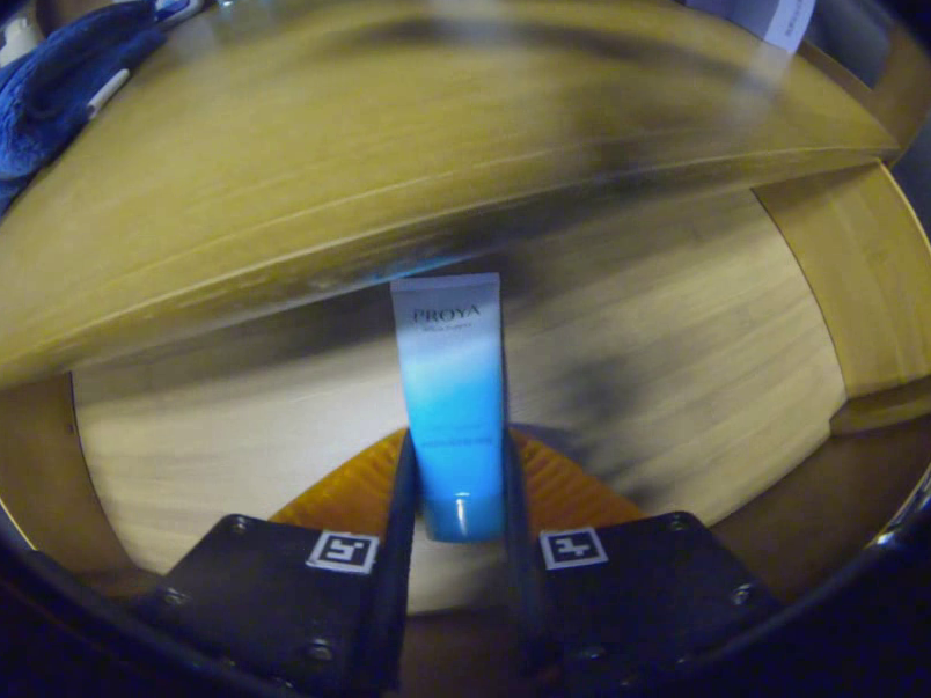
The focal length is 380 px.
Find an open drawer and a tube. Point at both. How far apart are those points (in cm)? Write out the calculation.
Open drawer: at (661, 374), depth ≈ 15.0 cm
Tube: at (451, 397), depth ≈ 13.1 cm
Gap in the image plane ≈ 9.3 cm
Depth gap = 15.0 − 13.1 = 1.9 cm
Distance = √(gap in the image plane² + depth gap²) = √(9.3² + 1.9²) = 9.5 cm
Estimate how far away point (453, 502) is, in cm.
11.9
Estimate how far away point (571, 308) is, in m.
0.161
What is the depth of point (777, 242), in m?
0.177
